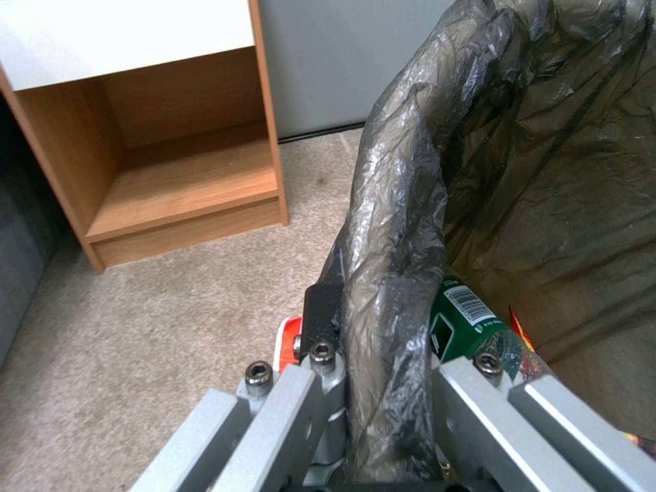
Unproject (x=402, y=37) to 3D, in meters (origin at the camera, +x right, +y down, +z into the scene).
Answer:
(0.202, -0.417, 0.869)

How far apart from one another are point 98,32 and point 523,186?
0.580 m

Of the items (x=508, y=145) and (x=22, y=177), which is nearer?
(x=508, y=145)

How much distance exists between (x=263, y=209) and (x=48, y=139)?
378 millimetres

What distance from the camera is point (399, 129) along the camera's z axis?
4.73 inches

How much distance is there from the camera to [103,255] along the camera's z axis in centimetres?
66.0

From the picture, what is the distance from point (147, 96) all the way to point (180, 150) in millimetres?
118

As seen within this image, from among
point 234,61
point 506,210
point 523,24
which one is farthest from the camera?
point 234,61

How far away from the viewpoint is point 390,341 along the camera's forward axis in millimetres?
95

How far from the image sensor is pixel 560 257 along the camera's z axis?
219 mm

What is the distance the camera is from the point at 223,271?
0.651 meters

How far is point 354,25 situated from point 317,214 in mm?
385

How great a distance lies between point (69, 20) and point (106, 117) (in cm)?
30.5

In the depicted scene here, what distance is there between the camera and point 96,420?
47.4cm

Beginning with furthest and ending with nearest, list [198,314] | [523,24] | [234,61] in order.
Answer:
[234,61], [198,314], [523,24]

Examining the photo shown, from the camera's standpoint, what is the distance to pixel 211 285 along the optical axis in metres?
0.629

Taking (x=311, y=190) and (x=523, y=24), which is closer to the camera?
(x=523, y=24)

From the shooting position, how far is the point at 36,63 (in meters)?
0.492

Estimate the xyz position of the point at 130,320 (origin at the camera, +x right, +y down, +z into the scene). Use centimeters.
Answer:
(-34.5, 9.4, 58.6)

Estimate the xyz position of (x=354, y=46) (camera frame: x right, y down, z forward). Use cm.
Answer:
(7.4, -39.6, 86.2)

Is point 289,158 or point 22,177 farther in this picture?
point 289,158

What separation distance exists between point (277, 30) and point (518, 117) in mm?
746

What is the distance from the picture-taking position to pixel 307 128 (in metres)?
0.958
